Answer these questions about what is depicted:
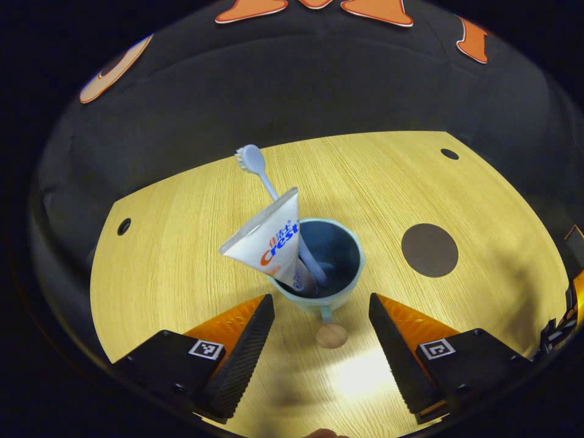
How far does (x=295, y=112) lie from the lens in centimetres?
36.9

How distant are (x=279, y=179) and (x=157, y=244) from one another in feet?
0.990

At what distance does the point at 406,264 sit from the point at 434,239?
80 millimetres

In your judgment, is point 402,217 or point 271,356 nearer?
point 271,356

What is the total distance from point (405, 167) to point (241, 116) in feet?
1.283

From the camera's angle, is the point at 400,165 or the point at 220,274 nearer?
the point at 220,274

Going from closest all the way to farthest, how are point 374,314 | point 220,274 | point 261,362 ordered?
1. point 374,314
2. point 261,362
3. point 220,274

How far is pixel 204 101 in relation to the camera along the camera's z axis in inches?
11.90

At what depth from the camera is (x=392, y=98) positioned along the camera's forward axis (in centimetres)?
33.9

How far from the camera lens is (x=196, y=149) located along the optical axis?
406 mm

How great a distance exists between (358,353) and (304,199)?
0.294m

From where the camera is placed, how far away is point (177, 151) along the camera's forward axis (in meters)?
0.393

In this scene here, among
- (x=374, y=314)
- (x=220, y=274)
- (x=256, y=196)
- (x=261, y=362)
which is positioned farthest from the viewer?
(x=256, y=196)

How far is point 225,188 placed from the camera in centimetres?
40.2

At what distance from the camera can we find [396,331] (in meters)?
0.081

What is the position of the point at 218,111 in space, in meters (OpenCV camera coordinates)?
(-0.166, -0.255, 0.334)

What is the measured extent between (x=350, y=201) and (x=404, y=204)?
10.6cm

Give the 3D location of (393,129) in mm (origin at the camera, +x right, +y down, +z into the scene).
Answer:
(268, -285, 432)

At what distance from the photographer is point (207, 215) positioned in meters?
0.362

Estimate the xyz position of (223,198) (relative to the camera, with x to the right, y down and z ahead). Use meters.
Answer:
(-0.142, -0.047, 0.384)

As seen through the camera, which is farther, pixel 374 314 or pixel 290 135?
pixel 290 135

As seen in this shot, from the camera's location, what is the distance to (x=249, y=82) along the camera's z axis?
288mm

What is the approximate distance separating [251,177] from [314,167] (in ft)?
0.454
